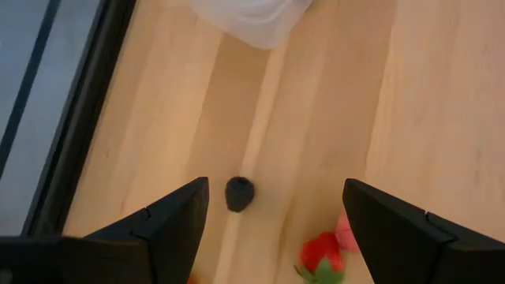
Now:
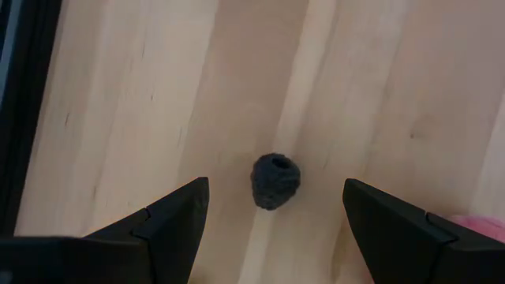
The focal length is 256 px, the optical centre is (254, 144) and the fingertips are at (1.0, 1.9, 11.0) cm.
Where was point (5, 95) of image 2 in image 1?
[72, 139]
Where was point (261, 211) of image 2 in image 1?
[232, 213]
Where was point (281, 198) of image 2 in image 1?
[244, 204]
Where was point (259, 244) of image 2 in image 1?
[231, 237]
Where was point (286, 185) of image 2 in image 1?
[247, 196]
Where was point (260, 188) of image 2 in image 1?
[231, 198]
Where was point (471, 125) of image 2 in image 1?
[355, 159]
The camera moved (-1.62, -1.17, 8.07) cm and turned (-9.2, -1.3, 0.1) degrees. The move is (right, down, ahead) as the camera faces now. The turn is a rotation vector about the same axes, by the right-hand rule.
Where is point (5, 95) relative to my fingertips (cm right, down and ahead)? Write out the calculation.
Same point in image 1: (72, 139)
Lens distortion: small
Corrected for the turn = (72, 139) rotated by (9.2, 1.3, -0.1) degrees = (78, 98)
Shift in x = 78 - 5 = 73 px
Pixels from centre = 78 - 254 = -176 px
Depth = (focal length × move right - pixels from centre × move ahead) / shift = (256 × (-1.62) - (-176) × 8.07) / 73 = (-414.72 - (-1420.32)) / 73 = 1005.6 / 73 = 13.8 cm
Right of the camera ≈ -13.6 cm
Down from the camera ≈ -2.7 cm
From the fingertips = (right, down, depth) - fingertips = (-13.6, -2.7, 13.8) - (1.0, 1.9, 11.0) = (-14.6, -4.6, 2.8) cm
Between the fingers? no
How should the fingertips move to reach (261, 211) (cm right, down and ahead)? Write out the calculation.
Same point in image 1: (232, 213)
Lens distortion: small
Corrected for the turn = (232, 213) rotated by (9.2, 1.3, -0.1) degrees = (238, 170)
Shift in y = 170 - 211 = -41 px
Pixels from centre = 170 - 144 = 26 px
Depth = (focal length × move down - pixels from centre × move ahead) / shift = (256 × (-1.17) - 26 × 8.07) / (-41) = (-299.52 - 209.82) / (-41) = -509.34 / (-41) = 12.4 cm
Right of the camera = (x - centre x) × depth / focal length = (261 - 254) × 12.4 / 256 = 0.3 cm
Down from the camera = (y - centre y) × depth / focal length = (211 - 144) × 12.4 / 256 = 3.2 cm
From the fingertips = (right, down, depth) - fingertips = (0.3, 3.2, 12.4) - (1.0, 1.9, 11.0) = (-0.7, 1.3, 1.4) cm
Between the fingers? maybe
